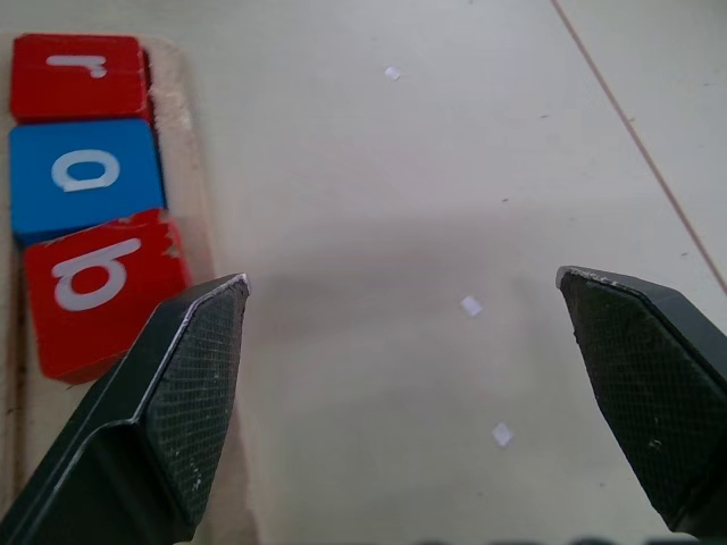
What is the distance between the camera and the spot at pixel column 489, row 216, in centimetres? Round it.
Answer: 14 cm.
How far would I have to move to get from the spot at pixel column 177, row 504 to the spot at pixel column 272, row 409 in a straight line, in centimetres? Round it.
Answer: It's about 4 cm.
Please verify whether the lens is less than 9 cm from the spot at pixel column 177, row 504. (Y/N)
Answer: Y
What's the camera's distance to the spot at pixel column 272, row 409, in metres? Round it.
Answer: 0.10 m or so.
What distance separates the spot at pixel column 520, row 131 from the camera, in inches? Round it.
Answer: It's about 6 in away.
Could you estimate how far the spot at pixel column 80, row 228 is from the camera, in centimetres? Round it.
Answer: Somewhere near 10 cm.
